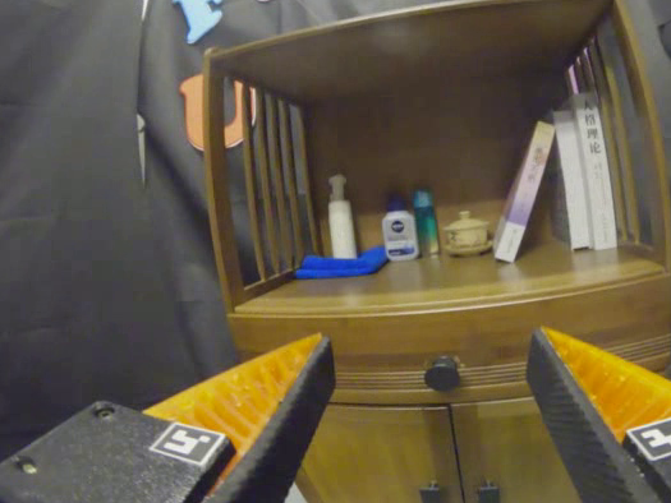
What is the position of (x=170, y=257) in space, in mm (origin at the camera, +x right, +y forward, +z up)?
(-668, 1568, -54)

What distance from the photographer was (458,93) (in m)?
0.894

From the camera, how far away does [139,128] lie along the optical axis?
1.527 metres

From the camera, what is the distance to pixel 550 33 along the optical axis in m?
0.561

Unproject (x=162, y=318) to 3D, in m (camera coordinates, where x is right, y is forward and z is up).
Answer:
(-0.708, 1.548, -0.336)

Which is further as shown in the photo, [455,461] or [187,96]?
[187,96]

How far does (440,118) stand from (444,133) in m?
0.045

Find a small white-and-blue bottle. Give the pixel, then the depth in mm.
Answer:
(399, 232), 948 mm

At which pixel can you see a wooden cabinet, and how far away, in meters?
(446, 309), 0.528 meters

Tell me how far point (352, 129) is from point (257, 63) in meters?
0.370

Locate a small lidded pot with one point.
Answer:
(467, 232)

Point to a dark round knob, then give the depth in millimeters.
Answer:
(442,373), 496 millimeters

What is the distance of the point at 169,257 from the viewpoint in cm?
157.0

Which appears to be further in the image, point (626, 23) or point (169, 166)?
point (169, 166)

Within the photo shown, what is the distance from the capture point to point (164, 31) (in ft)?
4.652

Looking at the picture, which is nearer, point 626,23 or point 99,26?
point 626,23

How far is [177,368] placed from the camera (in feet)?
5.102

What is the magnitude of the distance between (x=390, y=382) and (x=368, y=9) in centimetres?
123.7

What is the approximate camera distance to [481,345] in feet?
1.700

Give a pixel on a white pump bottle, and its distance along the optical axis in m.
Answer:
[339, 217], 0.960 m

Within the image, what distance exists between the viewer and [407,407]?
1.816 ft

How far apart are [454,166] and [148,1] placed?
1657mm
